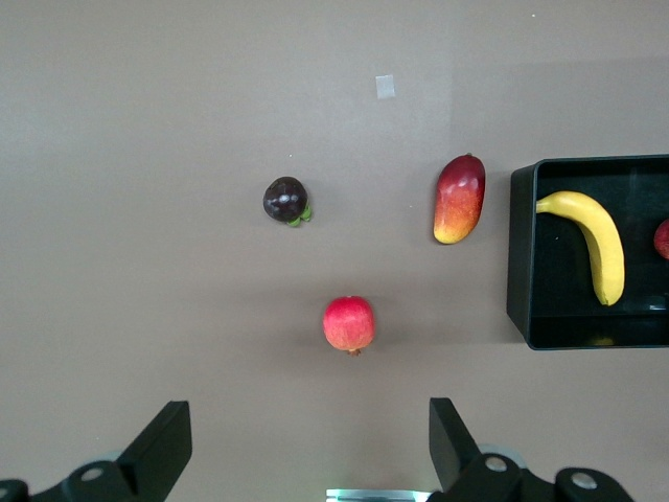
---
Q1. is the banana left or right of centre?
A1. right

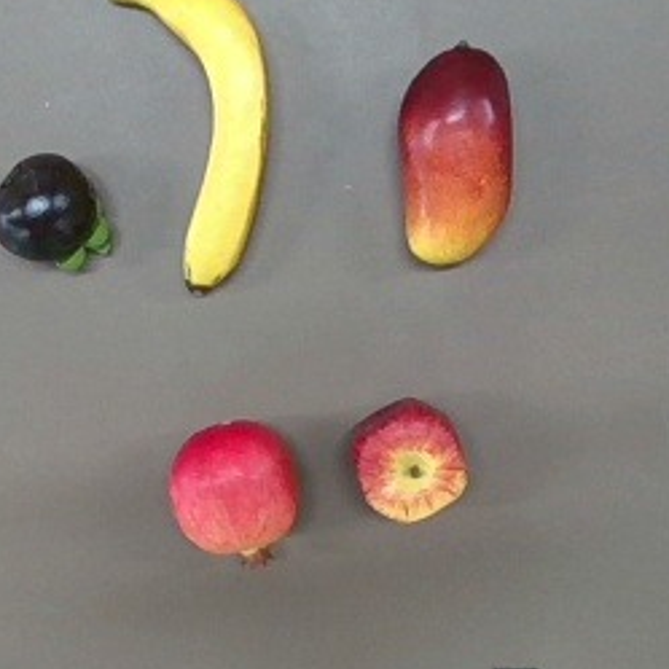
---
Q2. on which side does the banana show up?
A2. left

